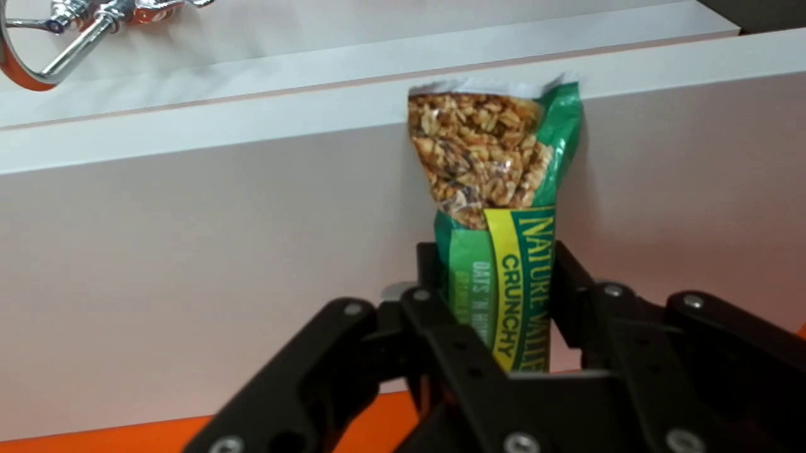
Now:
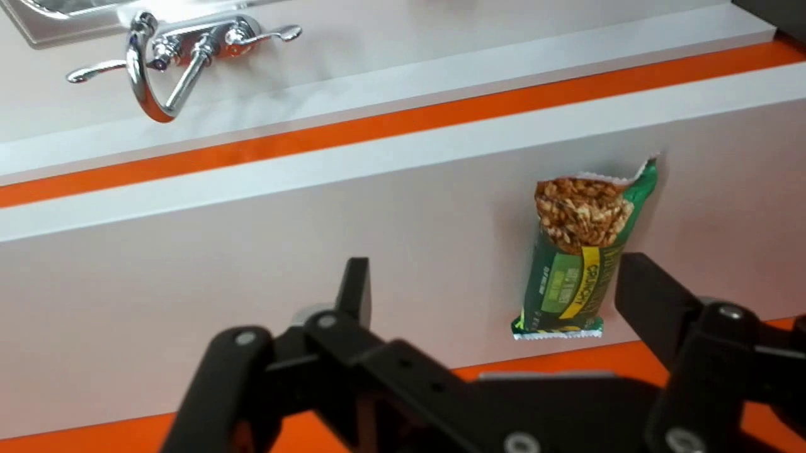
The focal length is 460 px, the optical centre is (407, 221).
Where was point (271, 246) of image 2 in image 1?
[25, 247]
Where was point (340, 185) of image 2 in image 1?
[95, 165]
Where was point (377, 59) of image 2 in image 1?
[315, 38]
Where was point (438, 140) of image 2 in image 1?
[244, 110]
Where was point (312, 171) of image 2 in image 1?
[60, 144]
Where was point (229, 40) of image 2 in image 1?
[139, 4]
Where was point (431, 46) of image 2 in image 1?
[375, 27]
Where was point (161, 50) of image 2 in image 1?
[60, 11]
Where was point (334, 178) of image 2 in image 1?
[84, 156]
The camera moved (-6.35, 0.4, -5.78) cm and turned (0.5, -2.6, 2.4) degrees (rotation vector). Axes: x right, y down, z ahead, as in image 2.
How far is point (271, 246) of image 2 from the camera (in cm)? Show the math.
Match in image 1: (25, 247)
Lens distortion: small
Without the rotation = (25, 247) rotated by (-0.5, 2.6, -2.4) degrees = (60, 265)
Disparity in x = 60 − 271 = -211 px
Pixels from centre = 60 − 407 = -347 px
Depth = (focal length × move right − pixels from centre × move ahead) / disparity = (460 × (-6.35) − (-347) × (-5.78)) / (-211) = (-2921 − 2005.66) / (-211) = -4926.66 / (-211) = 23.3 cm
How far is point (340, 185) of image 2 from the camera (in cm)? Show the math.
Match in image 1: (95, 165)
Lens distortion: small
Without the rotation = (95, 165) rotated by (-0.5, 2.6, -2.4) degrees = (123, 183)
Disparity in x = 123 − 340 = -217 px
Pixels from centre = 123 − 407 = -284 px
Depth = (focal length × move right − pixels from centre × move ahead) / disparity = (460 × (-6.35) − (-284) × (-5.78)) / (-217) = (-2921 − 1641.52) / (-217) = -4562.52 / (-217) = 21.0 cm
